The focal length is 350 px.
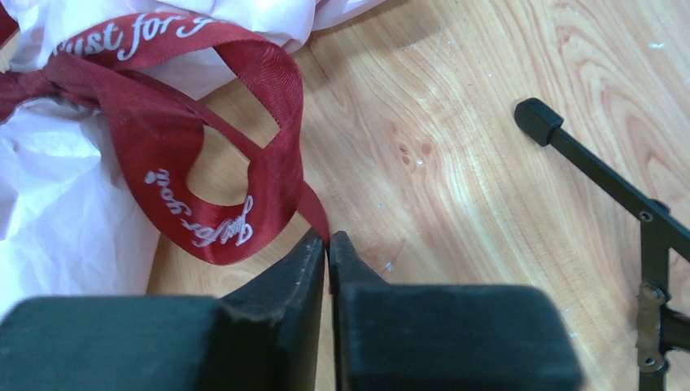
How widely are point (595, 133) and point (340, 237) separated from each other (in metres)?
0.138

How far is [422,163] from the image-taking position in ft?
0.548

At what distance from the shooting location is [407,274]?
0.161m

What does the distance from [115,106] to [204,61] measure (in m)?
0.032

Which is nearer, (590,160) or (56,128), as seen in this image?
(56,128)

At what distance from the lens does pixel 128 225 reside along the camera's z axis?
119 millimetres

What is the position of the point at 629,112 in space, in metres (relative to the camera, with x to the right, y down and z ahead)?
(0.142, -0.040, 0.171)

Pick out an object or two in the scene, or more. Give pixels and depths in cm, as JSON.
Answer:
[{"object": "black stand", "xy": [602, 175], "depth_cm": 13.8}]

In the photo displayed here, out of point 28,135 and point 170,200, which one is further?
point 170,200

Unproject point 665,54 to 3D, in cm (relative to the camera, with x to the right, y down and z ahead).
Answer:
(16.3, -7.0, 17.4)

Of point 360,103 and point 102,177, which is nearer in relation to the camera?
point 102,177

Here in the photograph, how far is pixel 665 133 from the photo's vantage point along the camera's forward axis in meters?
0.170

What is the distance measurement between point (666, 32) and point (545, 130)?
0.094m

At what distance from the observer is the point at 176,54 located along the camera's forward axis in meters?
0.094

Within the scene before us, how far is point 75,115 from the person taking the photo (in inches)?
4.02

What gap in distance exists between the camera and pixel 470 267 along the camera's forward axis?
0.162 m

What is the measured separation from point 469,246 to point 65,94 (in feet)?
0.536

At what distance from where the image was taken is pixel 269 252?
162 millimetres
